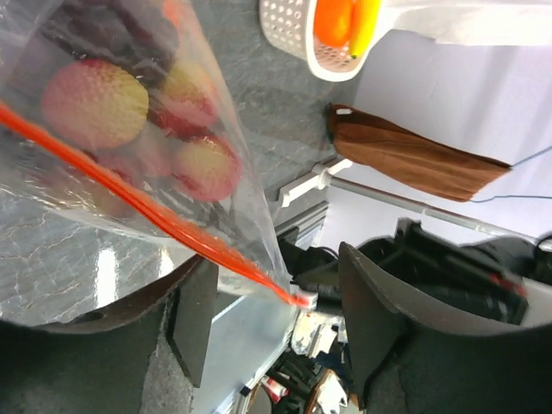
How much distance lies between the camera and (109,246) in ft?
1.15

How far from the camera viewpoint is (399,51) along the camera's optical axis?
80.7 centimetres

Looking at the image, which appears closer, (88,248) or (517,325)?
(517,325)

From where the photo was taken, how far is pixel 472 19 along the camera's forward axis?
2.190 feet

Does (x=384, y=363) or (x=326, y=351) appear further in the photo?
(x=326, y=351)

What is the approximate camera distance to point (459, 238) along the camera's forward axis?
790mm

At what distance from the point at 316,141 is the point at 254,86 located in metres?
0.29

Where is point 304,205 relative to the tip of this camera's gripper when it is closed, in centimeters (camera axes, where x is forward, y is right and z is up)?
(68.3, 6.0, 2.5)

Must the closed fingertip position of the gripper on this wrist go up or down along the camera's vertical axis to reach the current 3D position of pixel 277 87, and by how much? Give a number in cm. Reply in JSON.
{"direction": "up", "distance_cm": 20.3}

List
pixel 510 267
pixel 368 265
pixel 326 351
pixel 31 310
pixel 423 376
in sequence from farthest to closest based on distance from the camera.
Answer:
pixel 326 351, pixel 31 310, pixel 510 267, pixel 368 265, pixel 423 376

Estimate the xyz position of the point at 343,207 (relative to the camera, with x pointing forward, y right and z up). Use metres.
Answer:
(0.996, 0.184, 0.003)

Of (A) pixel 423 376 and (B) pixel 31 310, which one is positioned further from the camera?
(B) pixel 31 310

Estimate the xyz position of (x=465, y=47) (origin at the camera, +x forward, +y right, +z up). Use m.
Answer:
(0.749, 0.413, 0.361)

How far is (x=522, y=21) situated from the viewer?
2.094 feet

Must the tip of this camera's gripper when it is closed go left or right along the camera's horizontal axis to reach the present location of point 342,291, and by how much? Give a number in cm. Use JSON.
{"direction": "right", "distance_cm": 2.7}

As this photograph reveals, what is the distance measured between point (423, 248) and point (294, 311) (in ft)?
3.07

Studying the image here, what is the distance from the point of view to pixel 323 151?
2.602ft

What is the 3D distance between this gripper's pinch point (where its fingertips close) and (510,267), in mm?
194

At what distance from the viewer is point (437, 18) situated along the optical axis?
699 millimetres

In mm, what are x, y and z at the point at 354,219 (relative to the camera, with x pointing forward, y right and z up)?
(989, 213, -32)

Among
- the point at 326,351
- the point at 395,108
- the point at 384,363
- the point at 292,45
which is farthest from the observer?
the point at 326,351

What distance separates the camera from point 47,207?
0.28 m

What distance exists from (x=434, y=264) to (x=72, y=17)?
246mm

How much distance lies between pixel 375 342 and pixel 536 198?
85.8cm

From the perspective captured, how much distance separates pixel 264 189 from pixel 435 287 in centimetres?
42.7

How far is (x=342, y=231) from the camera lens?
1013 mm

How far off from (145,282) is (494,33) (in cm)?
80.1
